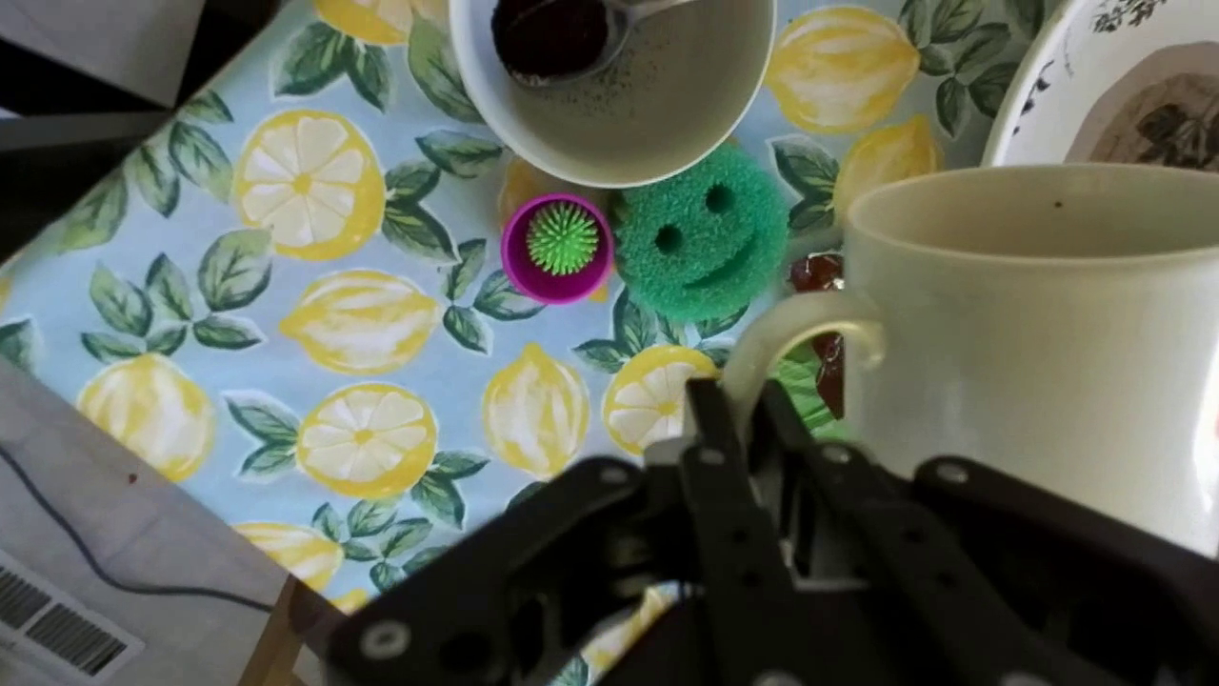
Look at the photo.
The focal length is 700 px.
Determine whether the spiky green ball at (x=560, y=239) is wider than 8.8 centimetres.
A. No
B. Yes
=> A. No
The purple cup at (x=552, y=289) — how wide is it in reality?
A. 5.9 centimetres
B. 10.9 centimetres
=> A. 5.9 centimetres
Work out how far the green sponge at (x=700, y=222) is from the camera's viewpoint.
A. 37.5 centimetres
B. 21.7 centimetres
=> A. 37.5 centimetres
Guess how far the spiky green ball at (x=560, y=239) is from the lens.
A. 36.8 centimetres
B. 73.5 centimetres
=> A. 36.8 centimetres
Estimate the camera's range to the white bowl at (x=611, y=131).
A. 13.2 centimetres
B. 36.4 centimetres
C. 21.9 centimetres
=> B. 36.4 centimetres
